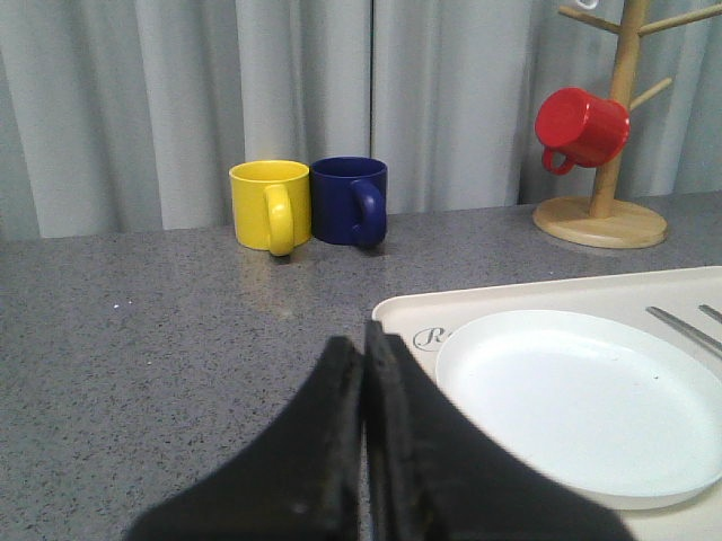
[request] Where in the image can you see the wooden stand?
[reply] (600, 220)
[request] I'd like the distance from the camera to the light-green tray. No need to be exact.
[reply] Not in this picture
[request] Is the camera more than 100 cm away from point (33, 287)?
[reply] No
[request] How far would I have to move to get from point (377, 504) to the yellow mug at (270, 204) in a straight line? No need to be exact.
[reply] 48 cm
[request] Locate the red mug with one point.
[reply] (580, 127)
